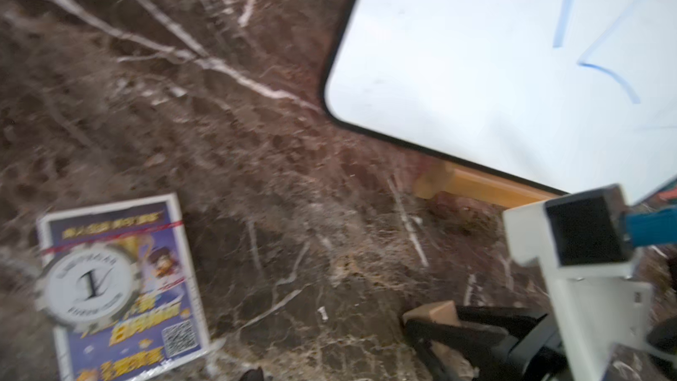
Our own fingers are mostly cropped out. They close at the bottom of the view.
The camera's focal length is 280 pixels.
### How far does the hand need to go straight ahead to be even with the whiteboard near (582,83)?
16.2 centimeters

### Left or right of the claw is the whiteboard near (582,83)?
right

